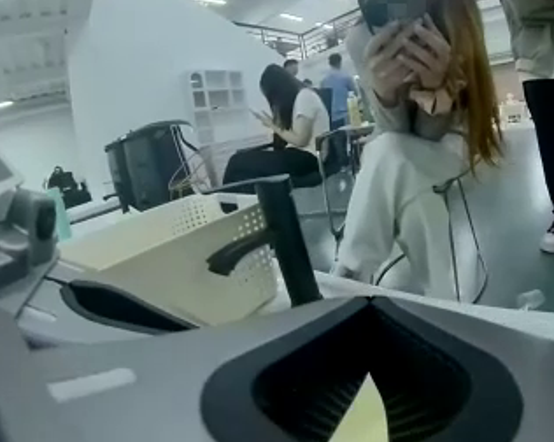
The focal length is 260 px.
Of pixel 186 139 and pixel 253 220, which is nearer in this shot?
pixel 253 220

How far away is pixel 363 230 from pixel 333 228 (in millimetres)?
1008

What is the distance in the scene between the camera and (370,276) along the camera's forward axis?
656 millimetres

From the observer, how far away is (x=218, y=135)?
3.998 meters

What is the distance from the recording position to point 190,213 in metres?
0.545

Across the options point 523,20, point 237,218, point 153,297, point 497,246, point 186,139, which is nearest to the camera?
point 153,297

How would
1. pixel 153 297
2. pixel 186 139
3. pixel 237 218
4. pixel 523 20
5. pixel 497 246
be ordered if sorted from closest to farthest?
1. pixel 153 297
2. pixel 237 218
3. pixel 523 20
4. pixel 497 246
5. pixel 186 139

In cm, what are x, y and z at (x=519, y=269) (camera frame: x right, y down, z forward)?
(92.5, 24.4, 76.7)

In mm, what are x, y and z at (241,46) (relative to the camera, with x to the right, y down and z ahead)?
(-793, -2914, 4108)

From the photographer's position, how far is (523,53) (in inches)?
21.57

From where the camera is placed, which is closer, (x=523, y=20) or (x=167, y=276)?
(x=167, y=276)

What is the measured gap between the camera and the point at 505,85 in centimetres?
317.0

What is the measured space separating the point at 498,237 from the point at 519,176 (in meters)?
1.107

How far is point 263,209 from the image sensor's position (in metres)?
0.323

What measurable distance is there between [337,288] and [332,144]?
4.559ft

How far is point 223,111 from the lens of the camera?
402.1 cm

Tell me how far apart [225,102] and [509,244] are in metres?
4.134

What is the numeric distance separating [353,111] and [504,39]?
4.456 metres

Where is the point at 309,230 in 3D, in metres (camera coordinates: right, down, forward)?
(0.225, 0.071, 1.906)

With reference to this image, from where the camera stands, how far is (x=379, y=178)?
57.1 centimetres

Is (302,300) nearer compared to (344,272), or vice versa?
(302,300)

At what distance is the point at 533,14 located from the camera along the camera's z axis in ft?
1.404

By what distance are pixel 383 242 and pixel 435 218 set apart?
14.5 centimetres
